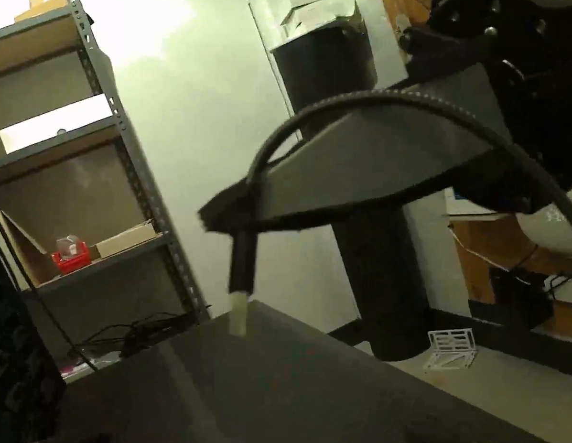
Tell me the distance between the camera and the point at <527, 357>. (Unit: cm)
142
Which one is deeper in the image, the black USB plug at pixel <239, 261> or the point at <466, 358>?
point at <466, 358>
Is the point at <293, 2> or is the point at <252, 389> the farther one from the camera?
point at <293, 2>
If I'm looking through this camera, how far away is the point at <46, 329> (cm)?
155
